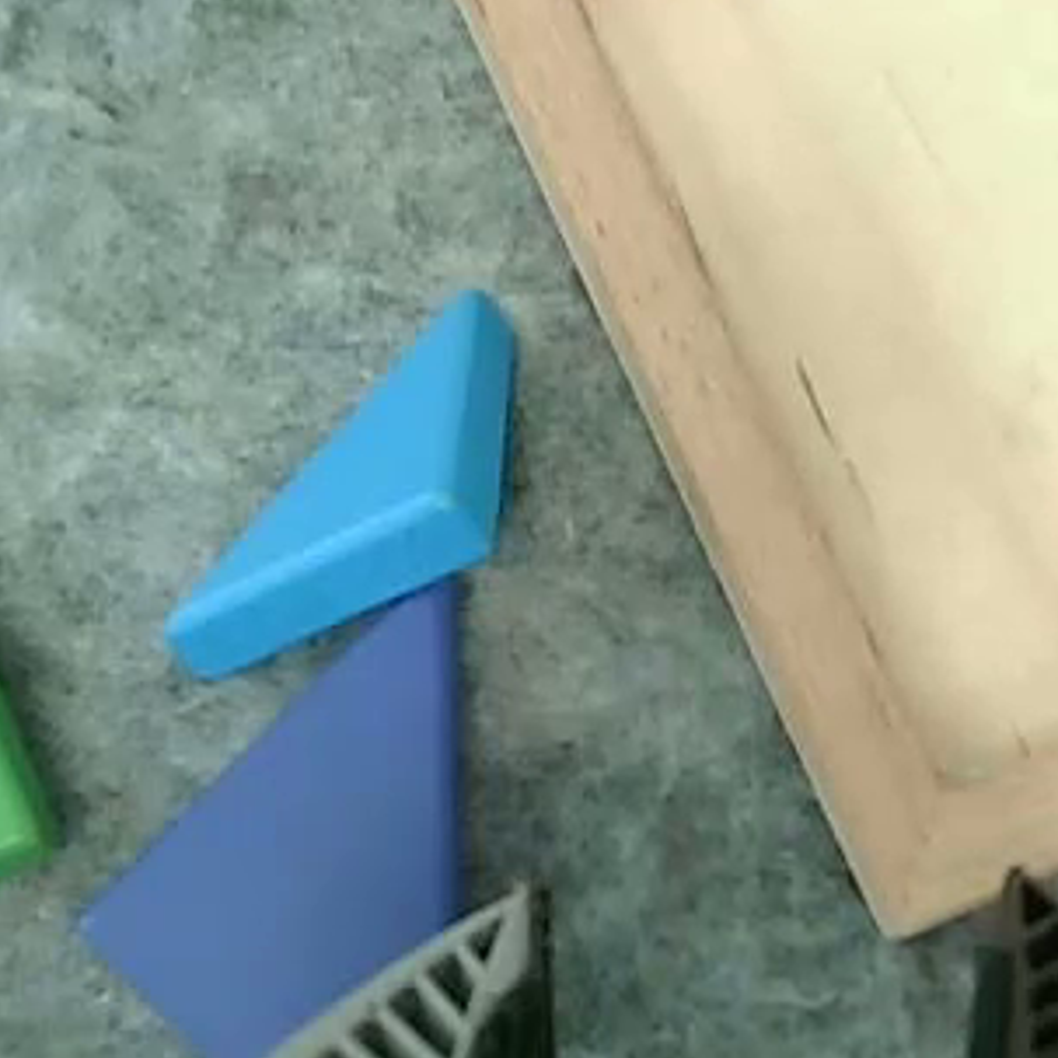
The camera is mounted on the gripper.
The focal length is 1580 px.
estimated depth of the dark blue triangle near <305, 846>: 14.6 centimeters
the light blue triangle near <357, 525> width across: 1.8 centimeters
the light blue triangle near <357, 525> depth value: 14.8 centimeters
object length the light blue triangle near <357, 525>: 3.9 centimeters
